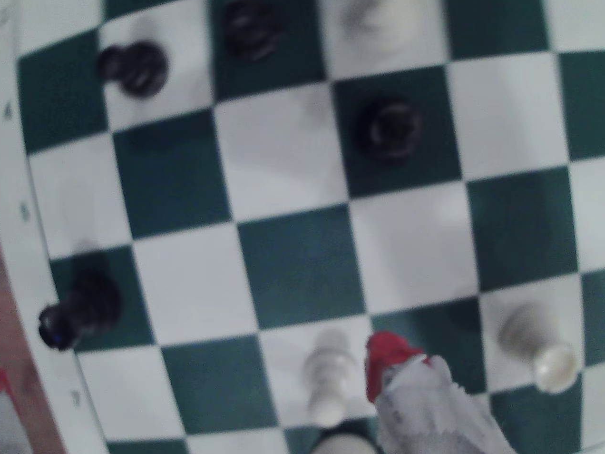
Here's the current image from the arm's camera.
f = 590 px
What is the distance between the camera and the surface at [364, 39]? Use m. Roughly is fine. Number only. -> 0.18
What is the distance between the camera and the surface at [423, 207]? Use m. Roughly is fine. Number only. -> 0.18
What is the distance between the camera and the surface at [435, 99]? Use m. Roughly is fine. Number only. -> 0.18
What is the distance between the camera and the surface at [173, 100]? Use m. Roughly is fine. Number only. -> 0.19
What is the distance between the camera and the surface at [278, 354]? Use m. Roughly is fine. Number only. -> 0.20
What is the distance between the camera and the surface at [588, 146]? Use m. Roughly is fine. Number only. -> 0.18
